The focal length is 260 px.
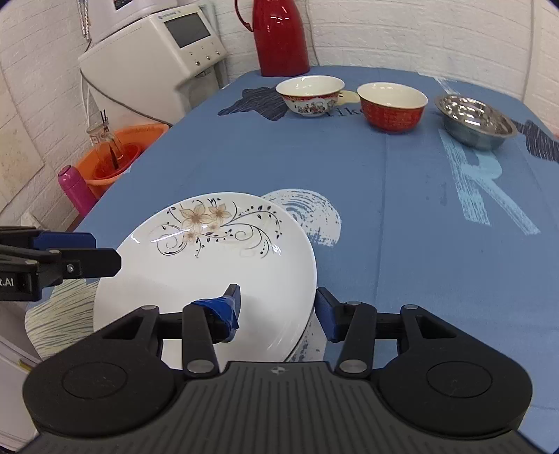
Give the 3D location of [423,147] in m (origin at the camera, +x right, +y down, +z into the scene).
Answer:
(0.203, -0.112, 0.315)

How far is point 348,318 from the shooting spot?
0.094 metres

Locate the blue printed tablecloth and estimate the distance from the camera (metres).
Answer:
(402, 210), 0.247 metres

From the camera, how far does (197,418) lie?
39 millimetres

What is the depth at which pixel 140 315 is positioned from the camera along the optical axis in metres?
0.080

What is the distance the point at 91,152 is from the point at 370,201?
2.873ft

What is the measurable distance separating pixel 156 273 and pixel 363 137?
318mm

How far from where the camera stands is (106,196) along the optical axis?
1.184ft

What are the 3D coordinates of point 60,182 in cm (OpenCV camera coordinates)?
(-54.3, -11.0, 47.2)

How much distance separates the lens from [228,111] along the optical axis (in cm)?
48.6

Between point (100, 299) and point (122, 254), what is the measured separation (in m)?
0.044

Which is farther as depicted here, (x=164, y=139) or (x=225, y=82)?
(x=225, y=82)

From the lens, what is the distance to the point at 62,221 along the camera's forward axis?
71.7 centimetres

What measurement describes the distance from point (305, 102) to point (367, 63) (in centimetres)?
42.6

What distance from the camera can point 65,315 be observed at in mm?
219

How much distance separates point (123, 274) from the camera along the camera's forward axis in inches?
7.17

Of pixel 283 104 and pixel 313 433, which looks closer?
pixel 313 433

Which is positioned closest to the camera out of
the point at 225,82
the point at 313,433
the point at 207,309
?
the point at 313,433
